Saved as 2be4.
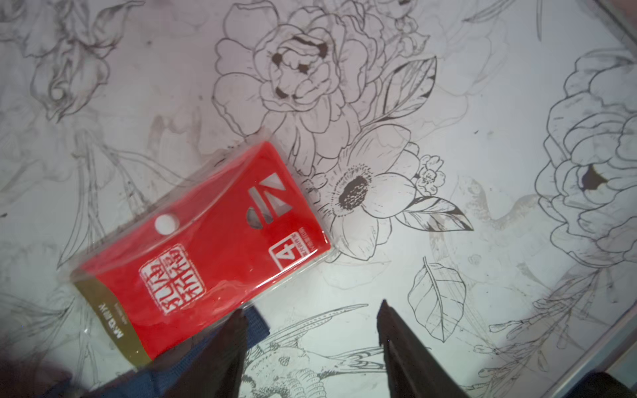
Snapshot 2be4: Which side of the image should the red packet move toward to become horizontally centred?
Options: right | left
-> right
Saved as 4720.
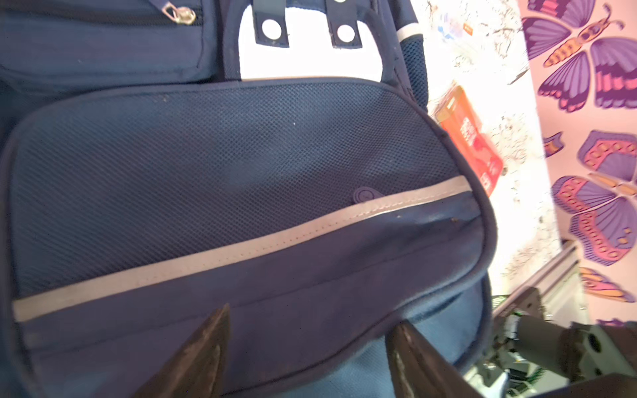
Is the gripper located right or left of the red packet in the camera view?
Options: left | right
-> left
